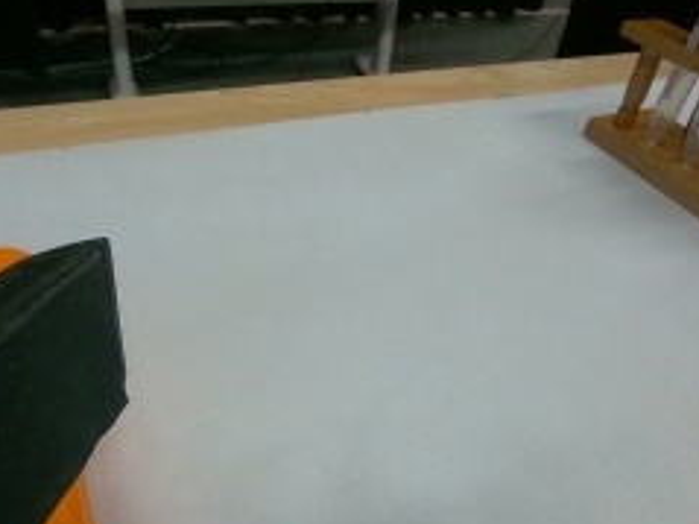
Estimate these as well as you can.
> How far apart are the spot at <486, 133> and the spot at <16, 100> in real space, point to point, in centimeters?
Approx. 158.7 centimeters.
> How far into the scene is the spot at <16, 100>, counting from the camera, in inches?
Approx. 65.4 inches.
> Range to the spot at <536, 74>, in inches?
Approx. 23.3 inches.
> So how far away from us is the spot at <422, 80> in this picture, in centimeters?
Approx. 55.3 centimeters.
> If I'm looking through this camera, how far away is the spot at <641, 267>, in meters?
Approx. 0.342 meters.
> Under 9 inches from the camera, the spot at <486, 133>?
No.
